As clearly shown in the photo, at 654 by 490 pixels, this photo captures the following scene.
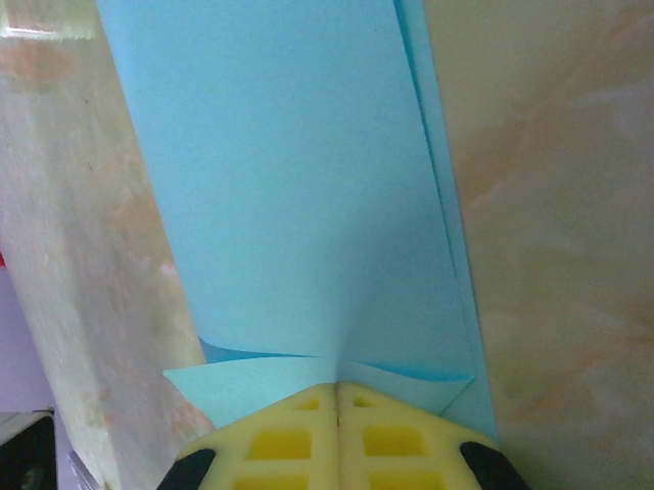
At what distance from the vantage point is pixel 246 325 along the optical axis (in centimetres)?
11.5

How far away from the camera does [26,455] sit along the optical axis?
13.9cm

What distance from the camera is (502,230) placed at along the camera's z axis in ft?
0.19

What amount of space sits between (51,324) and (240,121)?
0.40 metres

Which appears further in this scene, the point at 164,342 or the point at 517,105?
the point at 164,342

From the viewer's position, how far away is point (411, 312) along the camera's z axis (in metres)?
0.07

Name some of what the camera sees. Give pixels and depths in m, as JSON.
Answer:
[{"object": "paper", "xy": [295, 184], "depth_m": 0.084}]

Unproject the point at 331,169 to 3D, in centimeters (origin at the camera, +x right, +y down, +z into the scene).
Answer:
(0.0, -1.5, 7.6)

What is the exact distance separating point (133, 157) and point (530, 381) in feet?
0.46

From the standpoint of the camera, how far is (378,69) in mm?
64

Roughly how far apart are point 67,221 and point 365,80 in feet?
0.76

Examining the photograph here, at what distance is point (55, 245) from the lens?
0.27 meters

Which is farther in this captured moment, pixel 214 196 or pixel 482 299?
pixel 214 196

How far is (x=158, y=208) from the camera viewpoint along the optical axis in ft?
0.45

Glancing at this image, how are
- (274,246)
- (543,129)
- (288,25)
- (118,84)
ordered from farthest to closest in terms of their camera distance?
(118,84) → (274,246) → (288,25) → (543,129)

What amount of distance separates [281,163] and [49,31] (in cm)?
15.6

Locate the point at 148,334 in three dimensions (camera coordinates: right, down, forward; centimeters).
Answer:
(-8.4, 4.1, 18.4)

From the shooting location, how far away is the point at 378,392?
3.30 inches
